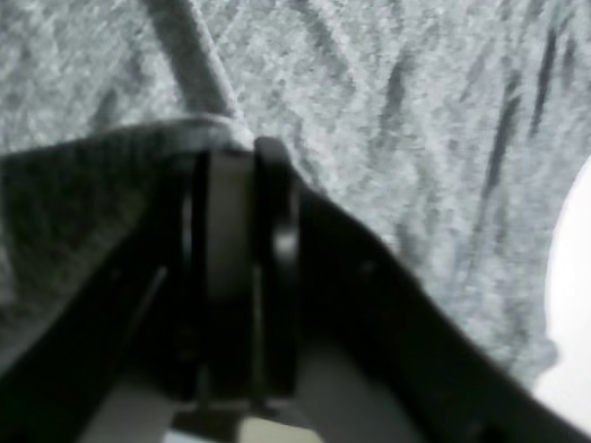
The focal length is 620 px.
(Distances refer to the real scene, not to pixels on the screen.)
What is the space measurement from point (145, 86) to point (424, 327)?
0.607 ft

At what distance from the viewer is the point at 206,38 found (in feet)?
0.794

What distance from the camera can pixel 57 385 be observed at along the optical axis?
6.2cm

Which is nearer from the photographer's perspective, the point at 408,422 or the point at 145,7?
the point at 408,422

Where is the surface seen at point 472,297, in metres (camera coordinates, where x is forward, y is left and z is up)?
(0.277, -0.076, -0.033)

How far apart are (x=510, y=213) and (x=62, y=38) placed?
0.684 ft

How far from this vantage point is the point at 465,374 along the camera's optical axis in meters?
0.066

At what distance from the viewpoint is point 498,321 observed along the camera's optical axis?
281 millimetres

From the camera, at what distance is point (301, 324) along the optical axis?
0.090 meters

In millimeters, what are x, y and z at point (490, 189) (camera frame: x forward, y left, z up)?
(292, -89, 15)

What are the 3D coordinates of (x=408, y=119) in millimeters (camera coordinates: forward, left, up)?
(275, -49, 45)

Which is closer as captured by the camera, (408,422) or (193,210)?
(408,422)

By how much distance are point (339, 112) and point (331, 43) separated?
0.102 ft

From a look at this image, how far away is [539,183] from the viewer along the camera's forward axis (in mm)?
307

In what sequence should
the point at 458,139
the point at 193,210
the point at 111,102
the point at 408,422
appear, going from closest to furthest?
the point at 408,422, the point at 193,210, the point at 111,102, the point at 458,139

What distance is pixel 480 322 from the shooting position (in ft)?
0.904

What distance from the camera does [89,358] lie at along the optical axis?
66 millimetres

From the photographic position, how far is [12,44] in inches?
8.30

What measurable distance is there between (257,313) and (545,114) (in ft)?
0.866

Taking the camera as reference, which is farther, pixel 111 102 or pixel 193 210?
pixel 111 102

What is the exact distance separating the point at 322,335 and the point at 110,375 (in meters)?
0.030

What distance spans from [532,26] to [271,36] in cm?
14.6

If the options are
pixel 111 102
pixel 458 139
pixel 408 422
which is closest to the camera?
pixel 408 422
